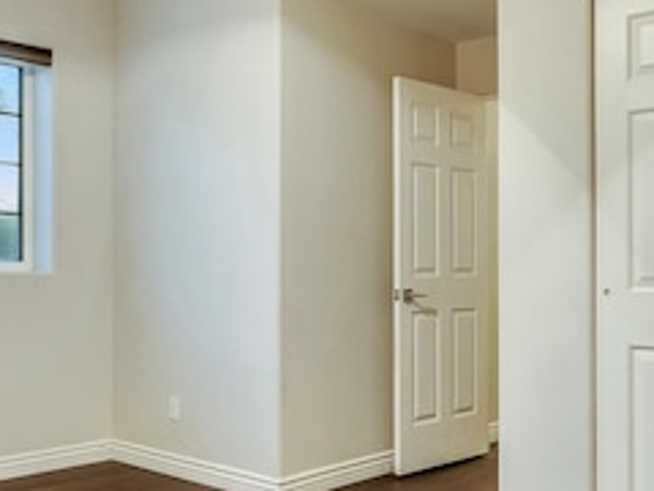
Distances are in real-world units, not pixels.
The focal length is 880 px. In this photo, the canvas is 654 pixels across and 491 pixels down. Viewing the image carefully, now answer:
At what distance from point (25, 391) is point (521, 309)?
2.56 meters

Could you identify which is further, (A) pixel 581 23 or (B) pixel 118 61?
(B) pixel 118 61

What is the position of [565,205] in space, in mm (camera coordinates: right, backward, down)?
(799, -3097, -124)

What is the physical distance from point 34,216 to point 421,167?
6.70ft

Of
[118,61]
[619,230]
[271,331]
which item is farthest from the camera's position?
[118,61]

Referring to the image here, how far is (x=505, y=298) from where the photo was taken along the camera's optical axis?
3257mm

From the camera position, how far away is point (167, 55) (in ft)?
15.0

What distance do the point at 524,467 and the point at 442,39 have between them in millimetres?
2798

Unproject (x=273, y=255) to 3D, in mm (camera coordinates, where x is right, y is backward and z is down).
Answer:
(-257, -4064, 52)

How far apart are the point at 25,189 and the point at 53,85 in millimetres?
556

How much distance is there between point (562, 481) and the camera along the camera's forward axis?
3.06 m

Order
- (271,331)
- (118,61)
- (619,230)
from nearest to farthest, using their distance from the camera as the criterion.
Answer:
(619,230) → (271,331) → (118,61)

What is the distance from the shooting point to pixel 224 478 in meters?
4.17

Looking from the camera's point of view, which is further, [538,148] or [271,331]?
[271,331]

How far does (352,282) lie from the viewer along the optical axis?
445 cm

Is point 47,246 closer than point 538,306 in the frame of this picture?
No

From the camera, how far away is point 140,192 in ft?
15.3

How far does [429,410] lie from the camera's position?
4.68 metres

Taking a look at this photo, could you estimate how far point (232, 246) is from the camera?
166 inches

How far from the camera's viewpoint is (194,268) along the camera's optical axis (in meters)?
4.39

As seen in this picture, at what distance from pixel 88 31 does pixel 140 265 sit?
1.28 m

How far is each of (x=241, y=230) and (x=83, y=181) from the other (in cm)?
104

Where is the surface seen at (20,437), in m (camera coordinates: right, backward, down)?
(-1.57, -4.30, 0.99)
